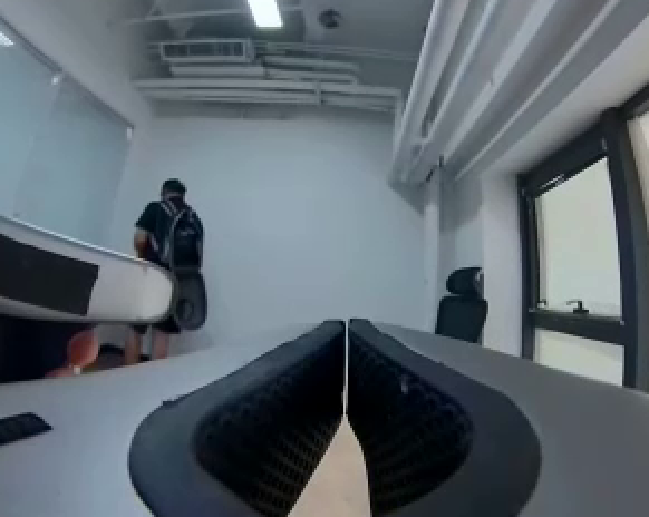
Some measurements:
### Answer this for the image: the office chair at [462, 308] closer to the camera than pixel [587, 322]?
no

### How far does the camera sit from pixel [54, 54] (centimeters)? No need to be exact. Write numbers in words.
one hundred ninety-two centimetres

### I'd like the distance from the camera to pixel [415, 23]. Give it in centimeters. No need to be exact. Write numbers in words.
two hundred thirty-one centimetres

